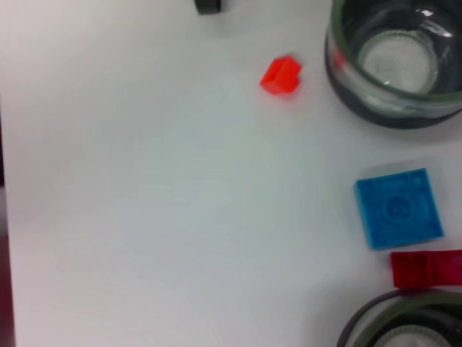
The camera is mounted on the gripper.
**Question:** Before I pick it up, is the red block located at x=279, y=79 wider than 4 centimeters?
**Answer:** no

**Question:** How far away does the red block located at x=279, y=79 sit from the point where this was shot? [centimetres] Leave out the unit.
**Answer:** 23

